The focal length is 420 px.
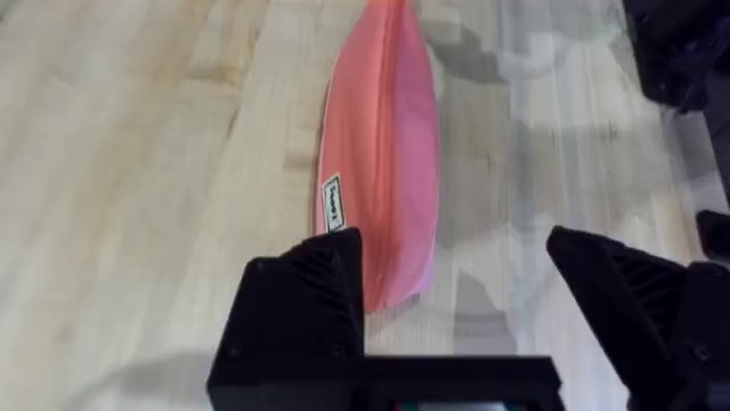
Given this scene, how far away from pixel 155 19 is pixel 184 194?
161 millimetres

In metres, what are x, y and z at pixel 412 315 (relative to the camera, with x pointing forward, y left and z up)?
(0.287, -0.035, -0.073)

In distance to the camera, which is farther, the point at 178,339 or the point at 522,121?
the point at 522,121

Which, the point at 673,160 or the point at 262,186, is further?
the point at 673,160

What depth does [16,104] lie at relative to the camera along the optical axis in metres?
0.290

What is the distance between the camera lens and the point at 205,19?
1.154ft

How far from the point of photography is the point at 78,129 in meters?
0.292

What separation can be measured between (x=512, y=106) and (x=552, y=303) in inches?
7.08

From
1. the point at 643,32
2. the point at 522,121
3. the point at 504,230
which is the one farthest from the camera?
the point at 643,32

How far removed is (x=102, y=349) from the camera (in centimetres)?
24.5

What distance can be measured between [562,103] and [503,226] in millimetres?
156

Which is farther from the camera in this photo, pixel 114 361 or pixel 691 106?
pixel 691 106

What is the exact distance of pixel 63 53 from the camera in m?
0.312

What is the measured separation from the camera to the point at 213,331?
0.853 feet

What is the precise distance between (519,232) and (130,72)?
32.6cm

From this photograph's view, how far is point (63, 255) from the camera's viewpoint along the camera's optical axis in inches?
10.22

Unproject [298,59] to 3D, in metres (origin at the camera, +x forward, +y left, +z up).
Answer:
(0.354, 0.054, 0.128)

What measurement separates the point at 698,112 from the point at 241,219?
468 millimetres

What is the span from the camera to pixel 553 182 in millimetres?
357

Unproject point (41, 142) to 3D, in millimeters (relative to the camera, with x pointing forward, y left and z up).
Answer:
(283, 219, 46)

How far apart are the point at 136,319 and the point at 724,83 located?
22.50 inches

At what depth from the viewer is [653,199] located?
37.2cm

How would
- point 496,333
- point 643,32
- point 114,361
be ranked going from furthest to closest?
1. point 643,32
2. point 496,333
3. point 114,361
